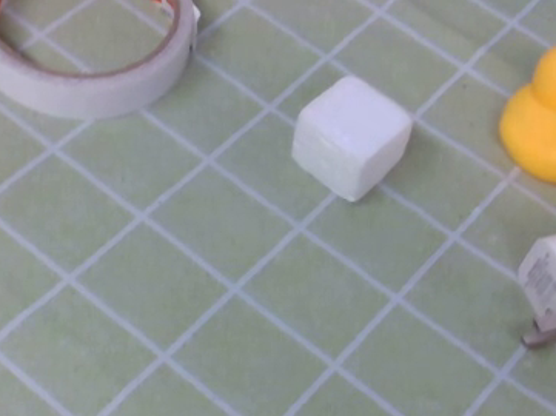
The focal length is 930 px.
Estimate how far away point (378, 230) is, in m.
0.39
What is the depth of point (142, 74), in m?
0.39
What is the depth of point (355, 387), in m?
0.35
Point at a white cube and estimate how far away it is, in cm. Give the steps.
Pixel: (353, 130)
Endpoints: (317, 179), (381, 94)
Size in the image = √((381 − 317)² + (179 − 94)²) = 106 px
Physical size ≈ 4.2 cm
Distance from the camera = focal length × physical size ÷ size in the image = 930 × 4.2 ÷ 106 = 36.8 cm
